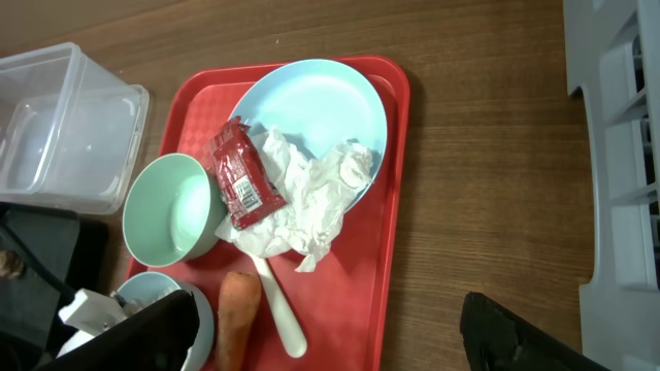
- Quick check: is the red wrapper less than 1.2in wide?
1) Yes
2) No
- 2
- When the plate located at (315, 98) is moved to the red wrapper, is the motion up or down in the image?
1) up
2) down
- 2
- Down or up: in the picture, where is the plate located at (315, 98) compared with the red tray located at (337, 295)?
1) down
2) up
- 2
